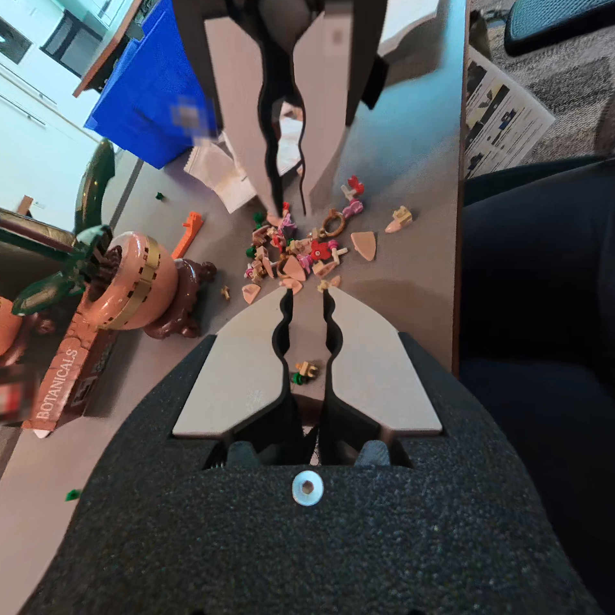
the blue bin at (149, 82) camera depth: 0.31 m.
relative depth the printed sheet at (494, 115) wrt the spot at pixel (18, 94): -2.76 m.
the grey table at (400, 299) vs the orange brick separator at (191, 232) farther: The orange brick separator.
